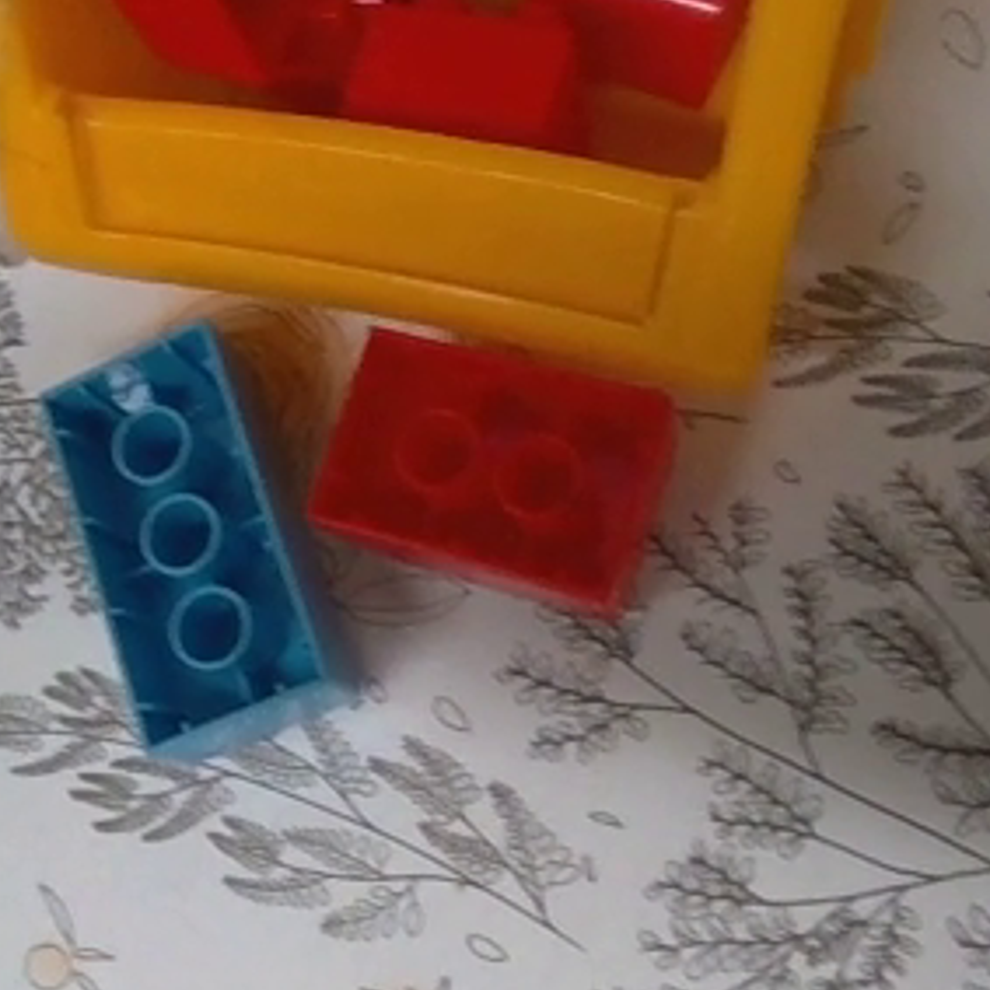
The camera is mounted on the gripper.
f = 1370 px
Operator: Is the red brick located at column 491, row 467 to the right of the blue brick located at column 197, row 536 or to the left of it, in the image?
[A] left [B] right
Robot: [B]
Operator: Is a finger opening of 0.02 metres too small for the blue brick located at column 197, row 536?
[A] Yes [B] No
Robot: [A]
Operator: Given a maximum jaw aperture of 0.07 metres, is the red brick located at column 491, row 467 narrow enough to be grasped between the jaws?
[A] Yes [B] No
Robot: [A]
